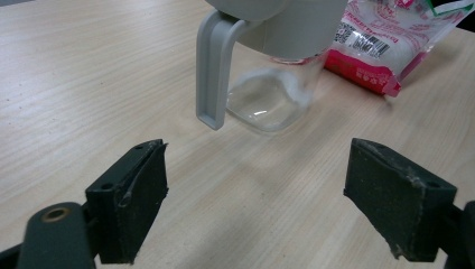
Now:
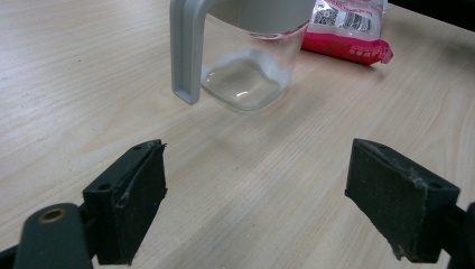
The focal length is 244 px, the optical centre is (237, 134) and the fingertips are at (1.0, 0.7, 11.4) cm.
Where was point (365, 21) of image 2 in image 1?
[379, 45]
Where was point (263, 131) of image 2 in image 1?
[287, 153]
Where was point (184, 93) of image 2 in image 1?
[208, 118]
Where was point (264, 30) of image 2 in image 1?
[288, 56]
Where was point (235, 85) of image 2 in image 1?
[256, 105]
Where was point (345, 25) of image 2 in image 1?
[355, 45]
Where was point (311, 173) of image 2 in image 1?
[339, 198]
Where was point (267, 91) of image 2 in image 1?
[288, 111]
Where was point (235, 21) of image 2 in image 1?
[261, 48]
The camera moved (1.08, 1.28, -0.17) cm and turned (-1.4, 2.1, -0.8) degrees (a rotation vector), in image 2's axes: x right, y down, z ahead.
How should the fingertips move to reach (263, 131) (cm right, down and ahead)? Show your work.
Same point in image 1: (287, 153)
Lens distortion: small
Without the rotation = (287, 153) rotated by (1.4, -2.1, 0.8) degrees = (277, 148)
Parallax in y = 148 - 131 = 17 px
Pixels from centre = 148 - 134 = 14 px
Depth = (focal length * move down - pixels from centre * move ahead) / parallax = (244 * 1.28 - 14 * (-0.17)) / 17 = (312.32 - (-2.38)) / 17 = 314.7 / 17 = 18.5 cm
Right of the camera = (x - centre x) * depth / focal length = (263 - 237) * 18.5 / 244 = 2.0 cm
Down from the camera = (y - centre y) * depth / focal length = (131 - 134) * 18.5 / 244 = -0.2 cm
From the fingertips = (right, down, depth) - fingertips = (2.0, -0.2, 18.5) - (1.0, 0.7, 11.4) = (1.0, -0.9, 7.1) cm
If I closed now, would that point be between the fingertips? no
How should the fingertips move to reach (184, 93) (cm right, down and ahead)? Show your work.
Same point in image 1: (208, 118)
Lens distortion: small
Without the rotation = (208, 118) rotated by (1.4, -2.1, 0.8) degrees = (199, 111)
Parallax in y = 111 - 93 = 18 px
Pixels from centre = 111 - 134 = -23 px
Depth = (focal length * move down - pixels from centre * move ahead) / parallax = (244 * 1.28 - (-23) * (-0.17)) / 18 = (312.32 - 3.91) / 18 = 308.41 / 18 = 17.1 cm
Right of the camera = (x - centre x) * depth / focal length = (184 - 237) * 17.1 / 244 = -3.7 cm
Down from the camera = (y - centre y) * depth / focal length = (93 - 134) * 17.1 / 244 = -2.9 cm
From the fingertips = (right, down, depth) - fingertips = (-3.7, -2.9, 17.1) - (1.0, 0.7, 11.4) = (-4.7, -3.6, 5.7) cm
If I closed now, would that point be between the fingertips? no
